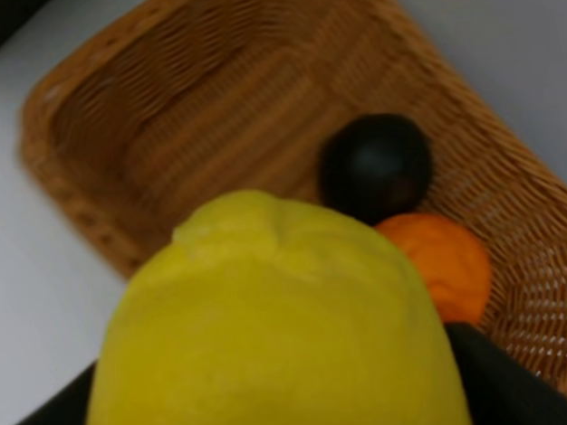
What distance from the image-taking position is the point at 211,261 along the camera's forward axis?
96 millimetres

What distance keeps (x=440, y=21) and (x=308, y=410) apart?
35.0cm

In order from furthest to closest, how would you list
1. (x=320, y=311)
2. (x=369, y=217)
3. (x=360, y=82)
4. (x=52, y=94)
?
(x=360, y=82), (x=369, y=217), (x=52, y=94), (x=320, y=311)

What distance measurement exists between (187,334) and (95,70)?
0.728 ft

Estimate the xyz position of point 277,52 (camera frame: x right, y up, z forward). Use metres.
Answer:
(-0.004, 0.108, 0.375)

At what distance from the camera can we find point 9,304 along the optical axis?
293 mm

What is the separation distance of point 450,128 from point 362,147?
83 mm

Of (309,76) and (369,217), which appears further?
(309,76)

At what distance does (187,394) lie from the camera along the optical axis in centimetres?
7.8

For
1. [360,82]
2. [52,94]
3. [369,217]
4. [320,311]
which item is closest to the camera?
[320,311]

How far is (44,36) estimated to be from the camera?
33.0cm

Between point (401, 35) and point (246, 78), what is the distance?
10.2cm

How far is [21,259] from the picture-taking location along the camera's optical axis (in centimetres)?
30.0

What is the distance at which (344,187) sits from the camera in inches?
12.30

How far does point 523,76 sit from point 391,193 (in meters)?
0.16

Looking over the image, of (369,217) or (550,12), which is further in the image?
(550,12)

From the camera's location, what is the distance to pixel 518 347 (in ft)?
0.33

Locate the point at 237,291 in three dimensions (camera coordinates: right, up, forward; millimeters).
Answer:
(-7, -13, 88)

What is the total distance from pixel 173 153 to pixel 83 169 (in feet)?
0.24

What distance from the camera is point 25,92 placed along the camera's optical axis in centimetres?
31.5

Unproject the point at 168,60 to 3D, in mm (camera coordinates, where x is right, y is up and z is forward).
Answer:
(-64, 85, 309)

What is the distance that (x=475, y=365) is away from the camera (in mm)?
113

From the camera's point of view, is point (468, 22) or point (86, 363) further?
point (468, 22)
